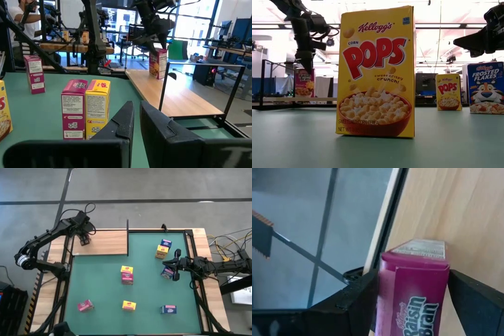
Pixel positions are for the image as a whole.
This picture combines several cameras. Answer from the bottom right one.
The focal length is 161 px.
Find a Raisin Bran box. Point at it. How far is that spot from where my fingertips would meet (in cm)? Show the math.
Where the fingertips would meet: at (414, 276), depth ~ 11.0 cm
Raisin Bran box: at (413, 287), depth ~ 9.0 cm
Ahead = object depth - fingertip depth = 9.0 - 11.0 = -2.0 cm
Right of the fingertips ~ -0.2 cm
Down from the fingertips ~ 0.3 cm
Total distance = sqrt(ahead**2 + right**2 + down**2) = sqrt((-2.0)**2 + (-0.2)**2 + 0.3**2) = 2.0 cm
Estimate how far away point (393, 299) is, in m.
0.094
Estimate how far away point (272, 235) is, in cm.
213.5
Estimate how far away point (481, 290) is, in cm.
7.4
